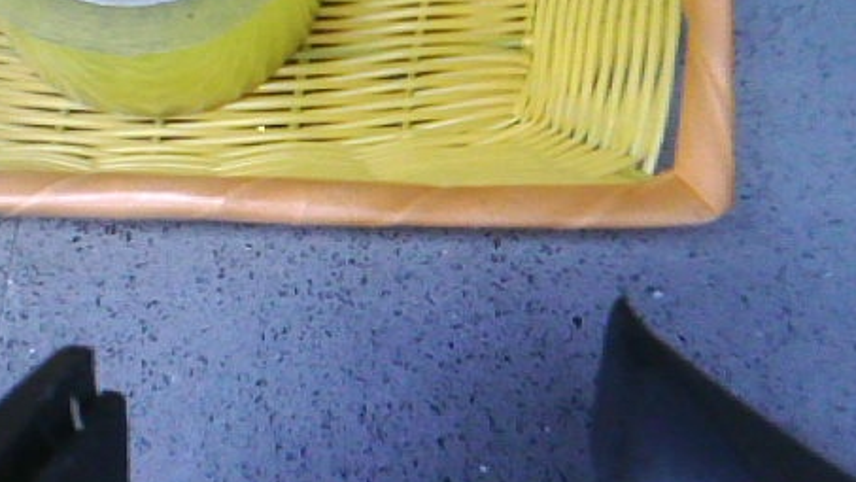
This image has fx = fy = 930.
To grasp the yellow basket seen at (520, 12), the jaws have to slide right.
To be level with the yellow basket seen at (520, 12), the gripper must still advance 20.9 cm.
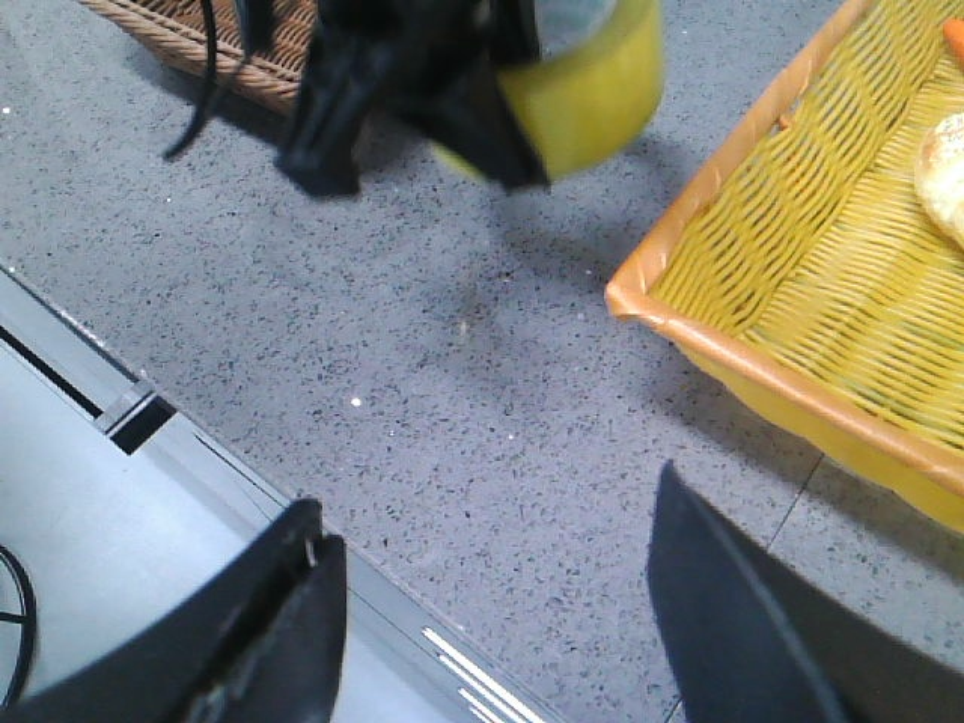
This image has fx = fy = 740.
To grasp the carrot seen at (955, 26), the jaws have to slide right.
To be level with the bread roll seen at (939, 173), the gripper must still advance 24.2 cm.
